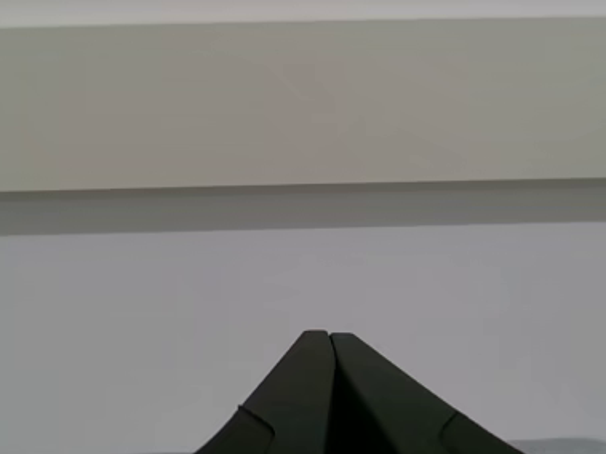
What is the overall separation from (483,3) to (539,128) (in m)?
0.101

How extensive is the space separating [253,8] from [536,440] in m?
0.460

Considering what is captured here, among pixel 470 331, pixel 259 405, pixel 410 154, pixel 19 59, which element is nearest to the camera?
pixel 259 405

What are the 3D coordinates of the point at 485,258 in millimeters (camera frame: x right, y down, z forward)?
(150, 26, 519)

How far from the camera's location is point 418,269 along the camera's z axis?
0.519 m

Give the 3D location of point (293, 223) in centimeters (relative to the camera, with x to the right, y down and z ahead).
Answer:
(-0.8, -0.3, 49.7)

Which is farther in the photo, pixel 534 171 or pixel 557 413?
pixel 557 413

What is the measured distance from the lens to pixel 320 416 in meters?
0.073

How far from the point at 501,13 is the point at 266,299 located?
0.282 metres

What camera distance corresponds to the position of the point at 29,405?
21.50 inches

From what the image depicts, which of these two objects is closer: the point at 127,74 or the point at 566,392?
the point at 127,74

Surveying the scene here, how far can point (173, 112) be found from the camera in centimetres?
39.4

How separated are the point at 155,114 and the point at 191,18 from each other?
0.294ft

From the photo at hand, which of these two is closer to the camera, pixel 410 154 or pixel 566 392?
pixel 410 154

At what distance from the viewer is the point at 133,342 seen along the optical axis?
529mm

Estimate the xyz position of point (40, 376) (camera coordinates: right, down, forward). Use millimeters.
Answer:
(-232, 132, 536)

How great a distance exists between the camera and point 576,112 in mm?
418

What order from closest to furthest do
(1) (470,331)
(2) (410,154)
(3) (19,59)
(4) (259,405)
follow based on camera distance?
(4) (259,405), (3) (19,59), (2) (410,154), (1) (470,331)

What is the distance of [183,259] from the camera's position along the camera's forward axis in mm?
504

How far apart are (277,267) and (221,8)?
0.668ft

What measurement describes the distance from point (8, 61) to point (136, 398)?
12.26 inches

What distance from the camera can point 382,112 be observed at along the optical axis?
408 millimetres

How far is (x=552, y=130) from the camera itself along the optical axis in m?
0.423
